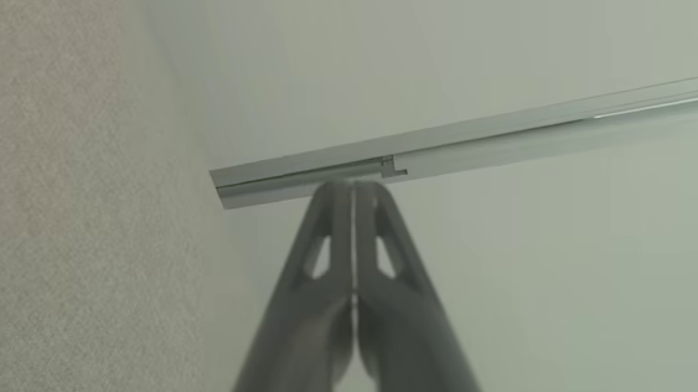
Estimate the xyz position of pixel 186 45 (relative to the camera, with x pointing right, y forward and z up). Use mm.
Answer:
(-191, 714, 178)

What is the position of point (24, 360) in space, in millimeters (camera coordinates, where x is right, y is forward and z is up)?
(-118, 227, -60)

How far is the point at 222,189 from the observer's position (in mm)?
838

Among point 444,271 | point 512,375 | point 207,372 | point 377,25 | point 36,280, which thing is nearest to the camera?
point 36,280

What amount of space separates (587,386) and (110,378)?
94.7 cm

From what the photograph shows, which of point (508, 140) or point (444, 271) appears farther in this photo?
point (444, 271)

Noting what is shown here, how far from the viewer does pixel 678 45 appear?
27.50 inches

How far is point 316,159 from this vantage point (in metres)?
0.80

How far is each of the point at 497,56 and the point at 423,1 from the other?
11.4 cm

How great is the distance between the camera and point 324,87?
743 millimetres

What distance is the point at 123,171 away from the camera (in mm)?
326

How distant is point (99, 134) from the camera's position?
0.31 metres

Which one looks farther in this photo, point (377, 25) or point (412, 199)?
point (412, 199)

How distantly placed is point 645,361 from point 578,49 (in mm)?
578

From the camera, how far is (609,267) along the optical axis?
35.31 inches

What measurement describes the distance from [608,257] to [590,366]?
0.23 metres

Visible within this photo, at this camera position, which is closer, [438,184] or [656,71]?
[656,71]

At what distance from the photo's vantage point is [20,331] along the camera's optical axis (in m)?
0.23

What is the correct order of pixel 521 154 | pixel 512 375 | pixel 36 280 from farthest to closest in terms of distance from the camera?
pixel 512 375
pixel 521 154
pixel 36 280

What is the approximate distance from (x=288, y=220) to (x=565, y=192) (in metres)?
0.38

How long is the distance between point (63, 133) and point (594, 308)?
2.826 feet

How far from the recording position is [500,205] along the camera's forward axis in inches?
33.19

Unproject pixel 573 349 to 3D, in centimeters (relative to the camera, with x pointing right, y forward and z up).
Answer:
(36.4, 99.2, -24.8)
